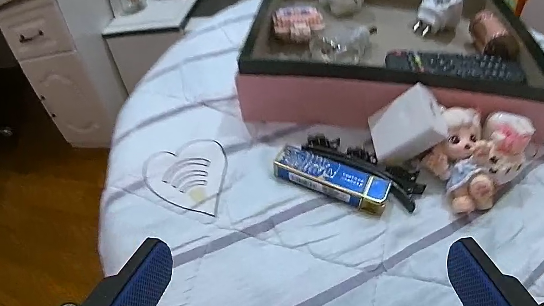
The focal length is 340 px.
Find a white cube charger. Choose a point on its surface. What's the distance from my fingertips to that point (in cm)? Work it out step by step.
Where the fingertips would meet: at (305, 231), depth ≈ 13.1 cm
White cube charger: at (404, 126), depth ≈ 22.1 cm
Forward = object depth − fingertip depth = 22.1 − 13.1 = 9.0 cm
Right of the fingertips ≈ 6.7 cm
Down from the fingertips ≈ -4.7 cm
Total distance = √(forward² + right² + down²) = √(9.0² + 6.7² + (-4.7)²) = 12.2 cm
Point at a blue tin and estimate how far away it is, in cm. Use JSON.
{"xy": [334, 178], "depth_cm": 22.1}
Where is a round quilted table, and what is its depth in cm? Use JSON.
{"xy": [315, 302], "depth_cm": 17.6}
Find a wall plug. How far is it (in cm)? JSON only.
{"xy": [439, 4], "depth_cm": 34.5}
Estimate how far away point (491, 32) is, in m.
0.305
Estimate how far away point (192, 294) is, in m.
0.178
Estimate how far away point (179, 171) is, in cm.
23.3
